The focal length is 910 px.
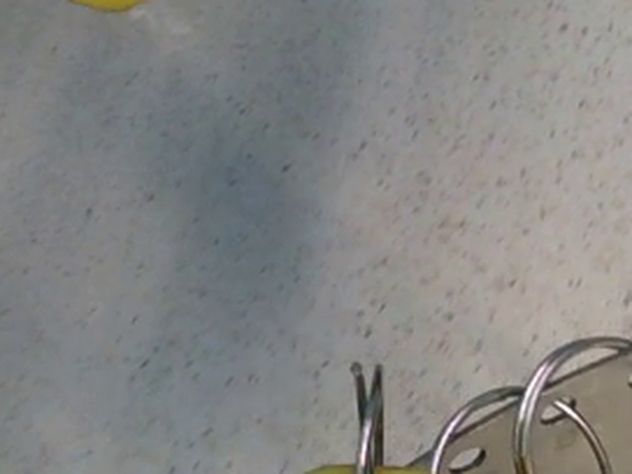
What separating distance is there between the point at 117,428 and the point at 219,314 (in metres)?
0.066

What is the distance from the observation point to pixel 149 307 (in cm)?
43.3

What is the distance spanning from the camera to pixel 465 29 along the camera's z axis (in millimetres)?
423

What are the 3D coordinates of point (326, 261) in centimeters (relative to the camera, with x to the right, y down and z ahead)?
(0.5, 1.0, 39.1)

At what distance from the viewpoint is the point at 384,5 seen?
1.524 ft

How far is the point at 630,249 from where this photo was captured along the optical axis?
0.317 metres

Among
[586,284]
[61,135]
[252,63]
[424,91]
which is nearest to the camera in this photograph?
[586,284]

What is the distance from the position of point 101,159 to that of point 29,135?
0.274 ft

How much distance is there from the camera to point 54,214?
518 mm

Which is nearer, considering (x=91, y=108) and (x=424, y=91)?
(x=424, y=91)

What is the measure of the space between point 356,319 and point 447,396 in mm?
56

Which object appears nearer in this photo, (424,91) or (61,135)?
(424,91)

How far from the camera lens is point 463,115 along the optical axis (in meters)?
0.394

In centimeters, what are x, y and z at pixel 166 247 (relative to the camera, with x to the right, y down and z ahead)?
(-7.4, 0.5, 45.1)

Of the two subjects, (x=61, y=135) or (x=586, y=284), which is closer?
(x=586, y=284)

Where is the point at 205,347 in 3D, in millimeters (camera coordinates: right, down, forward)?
(-48, 48, 401)

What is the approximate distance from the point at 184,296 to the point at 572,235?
0.184 meters

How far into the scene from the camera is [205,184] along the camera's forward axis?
46.1 cm

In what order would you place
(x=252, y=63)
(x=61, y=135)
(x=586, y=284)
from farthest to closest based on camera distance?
1. (x=61, y=135)
2. (x=252, y=63)
3. (x=586, y=284)

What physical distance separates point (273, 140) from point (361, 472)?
1.224 feet

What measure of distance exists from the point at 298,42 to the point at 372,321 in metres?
0.189

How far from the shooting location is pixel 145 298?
439 mm

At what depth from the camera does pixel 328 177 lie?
1.370ft
